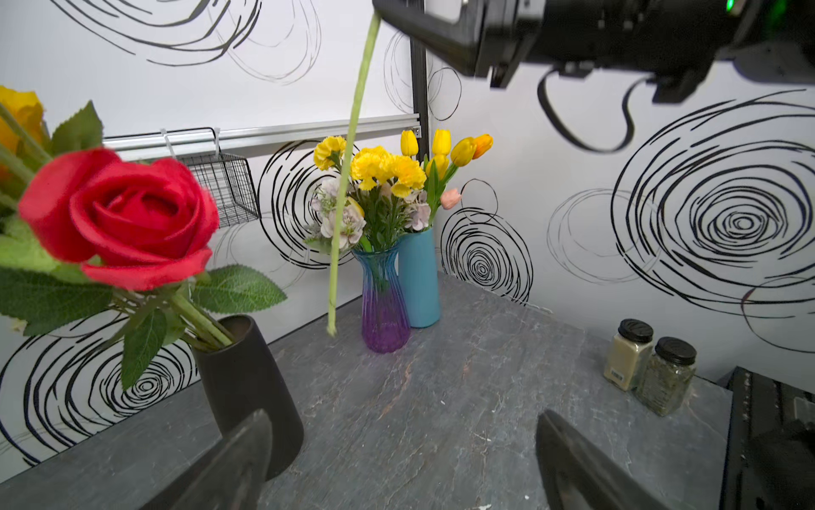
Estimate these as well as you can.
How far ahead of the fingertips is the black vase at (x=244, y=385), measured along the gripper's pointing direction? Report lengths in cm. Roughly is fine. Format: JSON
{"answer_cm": 18}
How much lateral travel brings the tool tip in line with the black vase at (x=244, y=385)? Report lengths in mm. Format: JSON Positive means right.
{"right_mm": -189}
